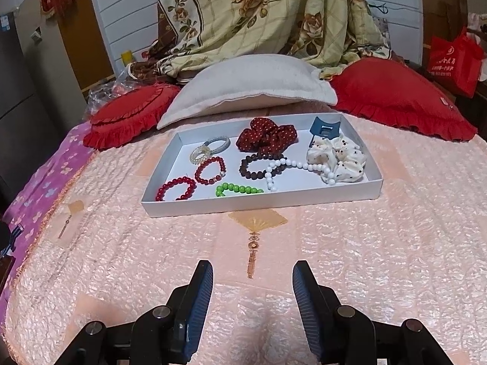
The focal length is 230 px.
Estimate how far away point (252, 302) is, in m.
0.22
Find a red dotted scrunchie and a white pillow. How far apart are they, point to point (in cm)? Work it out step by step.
Red dotted scrunchie: pixel (266, 138), depth ~ 38.2 cm
White pillow: pixel (247, 88), depth ~ 46.2 cm
Difference in the image plane ~ 14.5 cm
Depth difference = 46.2 - 38.2 = 8.0 cm
Straight-line distance = sqrt(difference in the image plane**2 + depth difference**2) = sqrt(14.5**2 + 8.0**2) = 16.6 cm
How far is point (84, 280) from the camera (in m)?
0.27
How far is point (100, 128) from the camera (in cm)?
54.8
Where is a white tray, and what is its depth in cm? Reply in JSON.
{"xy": [262, 200], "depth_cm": 29.6}
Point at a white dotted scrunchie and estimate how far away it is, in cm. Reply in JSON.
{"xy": [338, 159], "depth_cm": 31.4}
